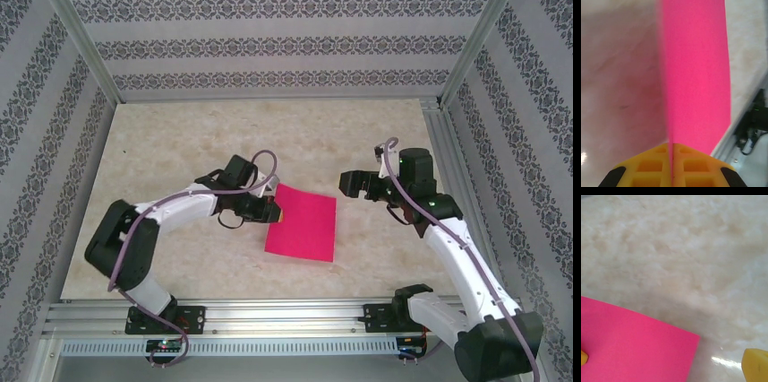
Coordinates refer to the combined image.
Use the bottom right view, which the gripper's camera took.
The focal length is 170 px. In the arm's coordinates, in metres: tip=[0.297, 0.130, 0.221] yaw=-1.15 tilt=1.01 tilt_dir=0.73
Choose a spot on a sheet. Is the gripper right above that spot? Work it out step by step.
Sheet: pixel (635, 360)
Spot straight below the gripper: (717, 373)
Error right in the picture ~ -0.100 m
Error up in the picture ~ 0.016 m
Picture right, in the arm's axes = (cos(yaw), sin(yaw)) = (cos(-1.15), sin(-1.15)) = (0.408, -0.913)
Picture up, in the arm's axes = (-sin(yaw), cos(yaw)) = (0.913, 0.408)
Move = error right * picture right + error up * picture up = -0.100 * (0.408, -0.913) + 0.016 * (0.913, 0.408) = (-0.026, 0.098) m
New position = tip + move = (0.297, 0.130) + (-0.026, 0.098) = (0.271, 0.228) m
Length of the move = sqrt((-0.026)**2 + 0.098**2) = 0.101 m
Lined up (within 0.02 m)? 0.101 >= 0.02, so no
